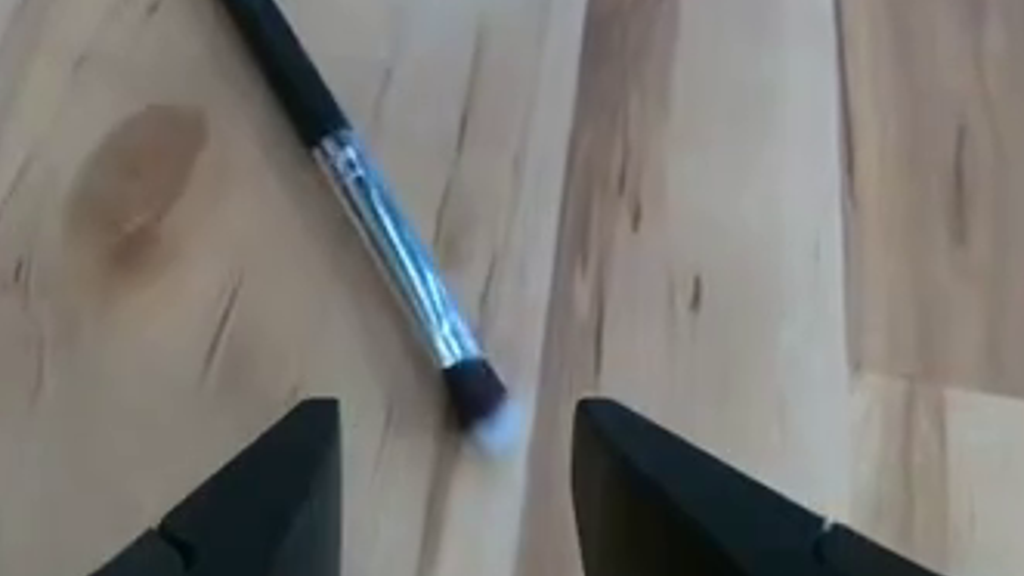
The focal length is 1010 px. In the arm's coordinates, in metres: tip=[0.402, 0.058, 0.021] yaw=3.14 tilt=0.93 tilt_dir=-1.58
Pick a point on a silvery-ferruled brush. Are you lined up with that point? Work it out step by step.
Silvery-ferruled brush: pixel (477, 397)
Spot straight below the gripper: (452, 518)
Offset right in the image ≈ 0.004 m
Offset up in the image ≈ 0.016 m
Image right, in the arm's axes = (cos(yaw), sin(yaw)) = (cos(3.14), sin(3.14)) = (-1.000, 0.002)
Image up, in the arm's axes = (-sin(yaw), cos(yaw)) = (-0.002, -1.000)
Move = offset right × image right + offset up × image up = 0.004 × (-1.000, 0.002) + 0.016 × (-0.002, -1.000) = (-0.004, -0.016) m
Target = tip + move = (0.402, 0.058) + (-0.004, -0.016) = (0.398, 0.042) m
Length of the move = √((-0.004)² + (-0.016)²) = 0.016 m
Lined up (within 0.02 m)? 0.016 < 0.02, so yes
